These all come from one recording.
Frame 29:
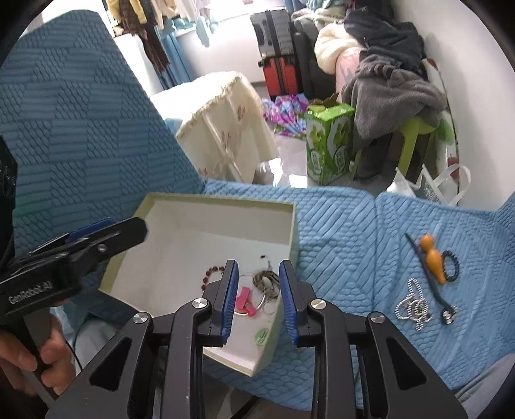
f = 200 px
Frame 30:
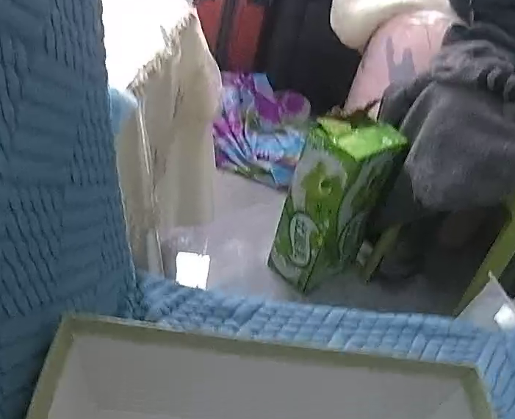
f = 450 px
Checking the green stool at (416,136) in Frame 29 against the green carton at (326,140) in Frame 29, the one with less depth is the green stool.
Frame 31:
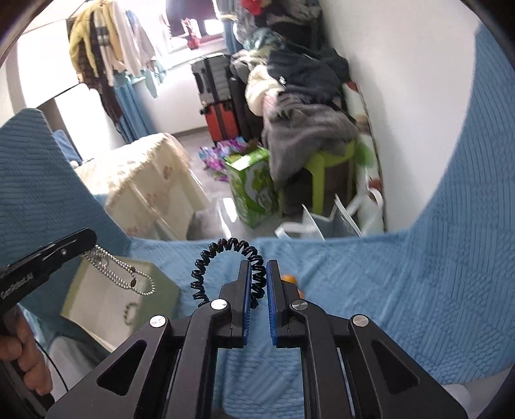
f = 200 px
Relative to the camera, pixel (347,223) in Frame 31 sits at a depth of 0.606m.
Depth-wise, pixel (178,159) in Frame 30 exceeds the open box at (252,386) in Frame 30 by 0.529m.
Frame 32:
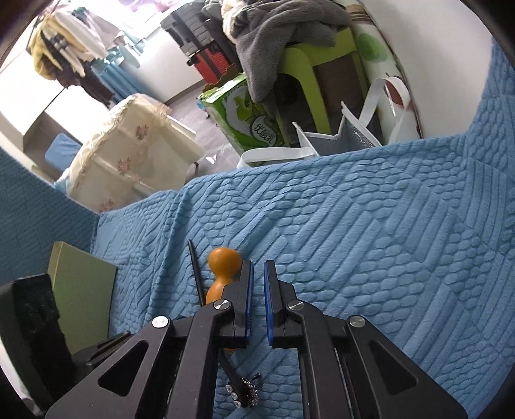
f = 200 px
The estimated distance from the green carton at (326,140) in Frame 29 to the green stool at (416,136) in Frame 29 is 0.349m.
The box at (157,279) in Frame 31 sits 0.300m from the camera.
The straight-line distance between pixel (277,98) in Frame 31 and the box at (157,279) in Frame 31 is 0.833m.
